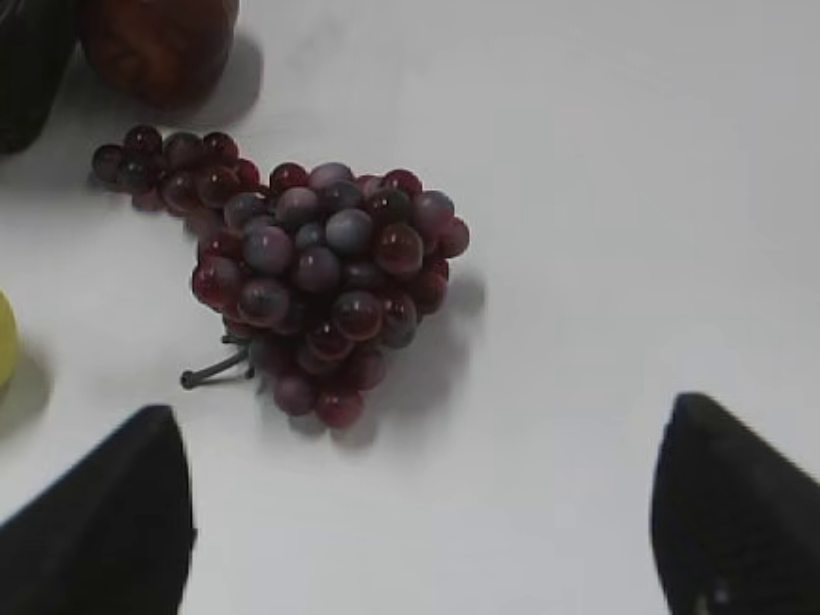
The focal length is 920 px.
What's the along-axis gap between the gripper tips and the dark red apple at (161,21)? approximately 340 mm
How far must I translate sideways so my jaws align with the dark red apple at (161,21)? 116 mm to the left
